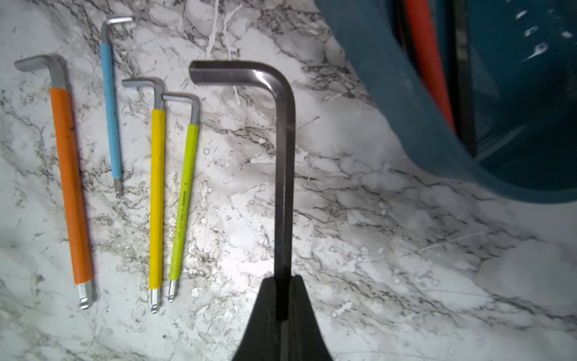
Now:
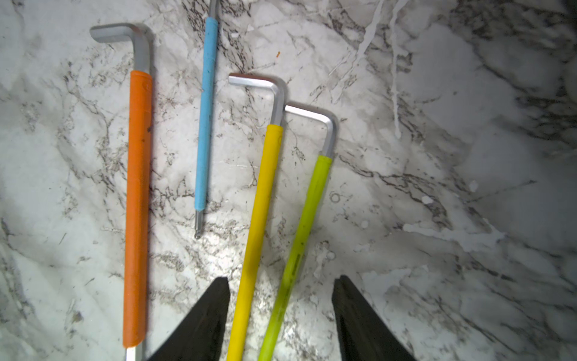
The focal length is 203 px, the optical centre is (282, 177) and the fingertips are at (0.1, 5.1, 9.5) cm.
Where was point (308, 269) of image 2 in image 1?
[196, 202]
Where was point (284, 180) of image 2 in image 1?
[172, 146]
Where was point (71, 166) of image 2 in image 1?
[16, 168]
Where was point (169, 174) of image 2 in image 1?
[93, 159]
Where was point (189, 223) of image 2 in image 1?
[112, 190]
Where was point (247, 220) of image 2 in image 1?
[152, 179]
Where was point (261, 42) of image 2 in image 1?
[143, 55]
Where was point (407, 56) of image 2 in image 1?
[236, 51]
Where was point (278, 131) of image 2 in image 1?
[160, 113]
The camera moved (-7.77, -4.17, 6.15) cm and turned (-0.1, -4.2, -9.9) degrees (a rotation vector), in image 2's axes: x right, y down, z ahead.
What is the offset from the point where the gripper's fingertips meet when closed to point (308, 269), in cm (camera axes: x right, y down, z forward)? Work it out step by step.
Same point in image 1: (196, 202)
Lens distortion: small
With the camera's turn undone = (196, 202) rotated by (0.1, 4.2, 9.9) degrees = (210, 187)
Shift in x = 210 - 308 = -98 px
Pixels from centre = 210 - 282 = -72 px
Depth = (focal length * move right - pixels from centre * move ahead) / shift = (203 * (-7.77) - (-72) * 6.15) / (-98) = (-1577.31 - (-442.8)) / (-98) = -1134.51 / (-98) = 11.6 cm
Right of the camera: about 1.5 cm
Down from the camera: about 4.9 cm
Offset = (right, down, depth) - fingertips = (1.5, 4.9, 11.6) - (0.1, 5.1, 9.5) = (1.4, -0.2, 2.1) cm
Between the fingers? no
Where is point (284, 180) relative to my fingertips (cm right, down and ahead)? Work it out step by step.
Same point in image 1: (172, 146)
Lens distortion: small
With the camera's turn undone = (172, 146) rotated by (0.1, 4.2, 9.9) degrees = (197, 130)
Shift in x = 197 - 284 = -87 px
Pixels from centre = 197 - 282 = -85 px
Depth = (focal length * move right - pixels from centre * move ahead) / shift = (203 * (-7.77) - (-85) * 6.15) / (-87) = (-1577.31 - (-522.75)) / (-87) = -1054.56 / (-87) = 12.1 cm
Right of the camera = (x - centre x) * depth / focal length = (284 - 282) * 12.1 / 203 = 0.1 cm
Down from the camera = (y - centre y) * depth / focal length = (180 - 177) * 12.1 / 203 = 0.2 cm
Offset = (right, down, depth) - fingertips = (0.1, 0.2, 12.1) - (0.1, 5.1, 9.5) = (0.0, -4.9, 2.6) cm
Between the fingers? no
